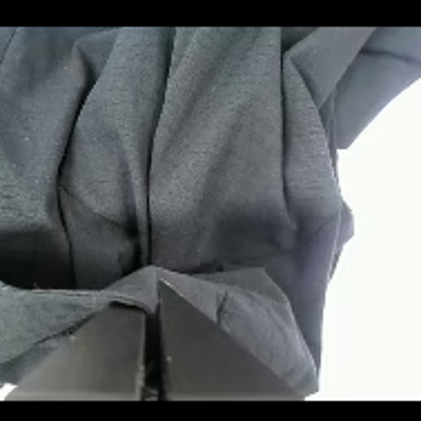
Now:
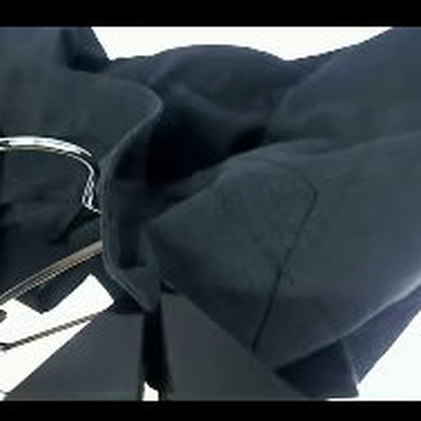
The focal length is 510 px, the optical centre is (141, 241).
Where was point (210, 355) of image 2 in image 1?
on the gripper
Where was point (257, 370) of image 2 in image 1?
on the gripper
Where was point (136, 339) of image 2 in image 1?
on the gripper
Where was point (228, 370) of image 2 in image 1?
on the gripper
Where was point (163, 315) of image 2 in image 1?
on the gripper
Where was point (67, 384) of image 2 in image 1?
on the gripper
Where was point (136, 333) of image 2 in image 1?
on the gripper
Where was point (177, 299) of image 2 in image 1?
on the gripper
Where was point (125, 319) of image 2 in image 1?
on the gripper
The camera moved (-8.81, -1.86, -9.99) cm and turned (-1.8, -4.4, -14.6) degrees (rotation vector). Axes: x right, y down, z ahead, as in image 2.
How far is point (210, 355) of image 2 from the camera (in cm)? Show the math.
In image 1: it moves with the camera, so can't triangulate
Estimated depth ≈ 11.2 cm
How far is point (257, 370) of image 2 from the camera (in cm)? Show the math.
In image 1: it moves with the camera, so can't triangulate
Estimated depth ≈ 10.6 cm
